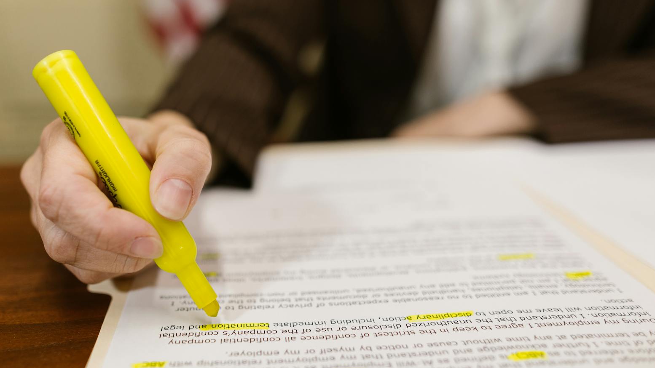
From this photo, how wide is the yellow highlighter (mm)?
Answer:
17 mm.
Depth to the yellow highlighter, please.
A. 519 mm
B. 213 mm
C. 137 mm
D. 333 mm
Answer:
B. 213 mm
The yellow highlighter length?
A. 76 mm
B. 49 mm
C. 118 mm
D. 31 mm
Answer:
C. 118 mm
